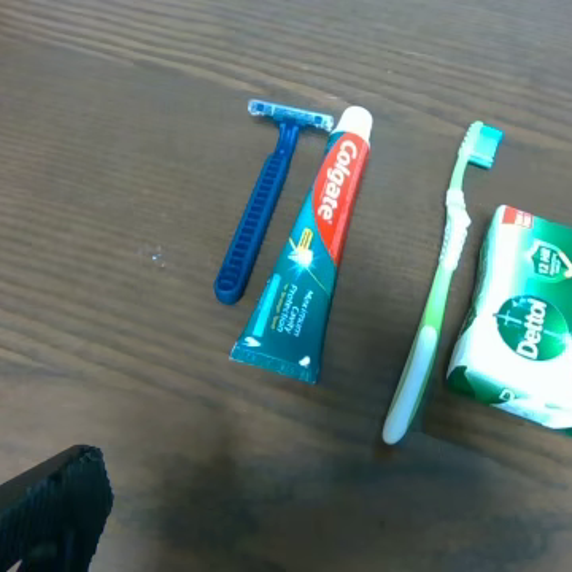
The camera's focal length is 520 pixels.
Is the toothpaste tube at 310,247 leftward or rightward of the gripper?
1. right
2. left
2
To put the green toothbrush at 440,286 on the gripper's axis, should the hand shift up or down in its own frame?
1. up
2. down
2
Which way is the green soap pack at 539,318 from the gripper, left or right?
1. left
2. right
2
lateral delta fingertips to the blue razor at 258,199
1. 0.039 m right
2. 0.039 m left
2
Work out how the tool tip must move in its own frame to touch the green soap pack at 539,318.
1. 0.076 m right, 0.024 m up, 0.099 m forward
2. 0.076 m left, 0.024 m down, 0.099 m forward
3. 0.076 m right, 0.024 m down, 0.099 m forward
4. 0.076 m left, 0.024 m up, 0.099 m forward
3
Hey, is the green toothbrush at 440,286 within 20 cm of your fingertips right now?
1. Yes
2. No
1
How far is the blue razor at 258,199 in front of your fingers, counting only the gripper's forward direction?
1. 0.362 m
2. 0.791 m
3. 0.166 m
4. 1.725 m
3
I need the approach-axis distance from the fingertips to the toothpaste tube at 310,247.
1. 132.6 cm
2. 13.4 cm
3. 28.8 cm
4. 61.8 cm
2
